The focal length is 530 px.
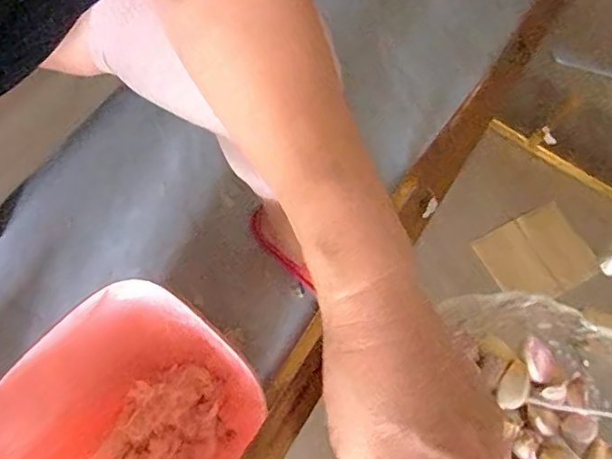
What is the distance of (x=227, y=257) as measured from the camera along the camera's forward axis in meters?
0.78

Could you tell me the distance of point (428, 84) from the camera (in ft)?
3.05

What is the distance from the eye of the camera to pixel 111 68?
1.294ft

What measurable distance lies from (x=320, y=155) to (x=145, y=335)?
0.50 metres

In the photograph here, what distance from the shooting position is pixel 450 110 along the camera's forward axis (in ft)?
2.94

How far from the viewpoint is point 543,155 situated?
88.8 cm

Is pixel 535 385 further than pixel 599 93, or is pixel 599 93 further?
pixel 599 93

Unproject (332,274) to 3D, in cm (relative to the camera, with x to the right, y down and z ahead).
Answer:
(1.1, 2.0, 24.6)

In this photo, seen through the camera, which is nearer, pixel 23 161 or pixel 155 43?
pixel 155 43

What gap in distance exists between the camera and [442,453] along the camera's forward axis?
226 mm

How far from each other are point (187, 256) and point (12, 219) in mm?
256

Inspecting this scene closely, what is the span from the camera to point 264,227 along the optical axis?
0.76m

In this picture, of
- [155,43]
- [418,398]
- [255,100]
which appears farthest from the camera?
[155,43]

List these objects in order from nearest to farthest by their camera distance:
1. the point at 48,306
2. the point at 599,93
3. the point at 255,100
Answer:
the point at 255,100 < the point at 48,306 < the point at 599,93

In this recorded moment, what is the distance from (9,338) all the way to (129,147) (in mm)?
318

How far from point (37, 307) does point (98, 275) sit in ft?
0.30

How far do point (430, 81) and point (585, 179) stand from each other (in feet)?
0.96

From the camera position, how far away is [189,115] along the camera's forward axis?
1.322 feet

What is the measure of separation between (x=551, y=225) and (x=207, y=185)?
0.54m

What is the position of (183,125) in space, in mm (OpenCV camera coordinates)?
(-192, -164, 801)

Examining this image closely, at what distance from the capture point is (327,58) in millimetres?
285

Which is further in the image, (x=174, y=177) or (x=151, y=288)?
(x=174, y=177)

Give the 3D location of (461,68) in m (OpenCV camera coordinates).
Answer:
(0.255, -0.271, 0.881)
